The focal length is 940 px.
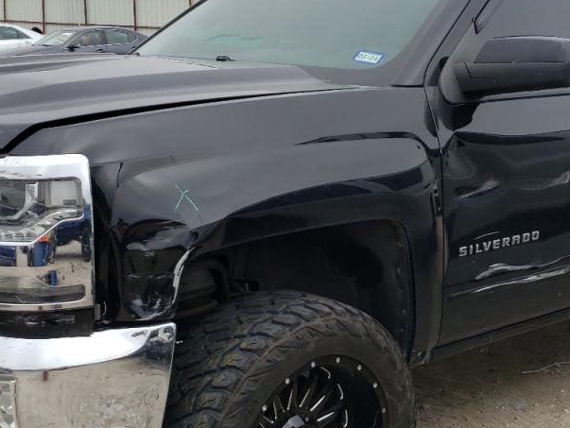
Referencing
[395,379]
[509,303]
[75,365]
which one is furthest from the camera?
[509,303]

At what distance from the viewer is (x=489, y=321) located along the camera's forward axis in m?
3.24

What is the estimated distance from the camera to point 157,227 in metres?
2.28

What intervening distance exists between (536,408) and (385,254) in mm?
1486

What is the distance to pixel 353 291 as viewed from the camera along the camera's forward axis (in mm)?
2981

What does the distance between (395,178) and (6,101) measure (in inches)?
43.7

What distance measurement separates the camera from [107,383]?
7.36ft

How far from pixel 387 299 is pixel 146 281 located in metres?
0.92

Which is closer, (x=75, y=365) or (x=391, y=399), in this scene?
(x=75, y=365)

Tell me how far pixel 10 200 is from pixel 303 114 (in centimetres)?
86

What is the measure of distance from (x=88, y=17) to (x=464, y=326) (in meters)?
37.2

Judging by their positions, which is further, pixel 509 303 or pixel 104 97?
pixel 509 303

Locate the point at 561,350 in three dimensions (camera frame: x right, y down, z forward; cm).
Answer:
(138, 68, 466)

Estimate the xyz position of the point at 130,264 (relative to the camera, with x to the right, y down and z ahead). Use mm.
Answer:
(-367, 119, 2275)

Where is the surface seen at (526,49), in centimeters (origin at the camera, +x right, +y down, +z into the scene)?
(76, -52, 291)

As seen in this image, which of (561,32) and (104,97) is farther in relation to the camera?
(561,32)

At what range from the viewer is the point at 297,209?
8.33 feet

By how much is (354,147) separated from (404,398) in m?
0.76

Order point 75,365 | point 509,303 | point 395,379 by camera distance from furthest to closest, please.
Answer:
point 509,303, point 395,379, point 75,365

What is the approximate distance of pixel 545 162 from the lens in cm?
323

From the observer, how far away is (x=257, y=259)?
9.21 feet

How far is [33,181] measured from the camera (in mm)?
2221

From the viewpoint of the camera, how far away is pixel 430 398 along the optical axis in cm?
405
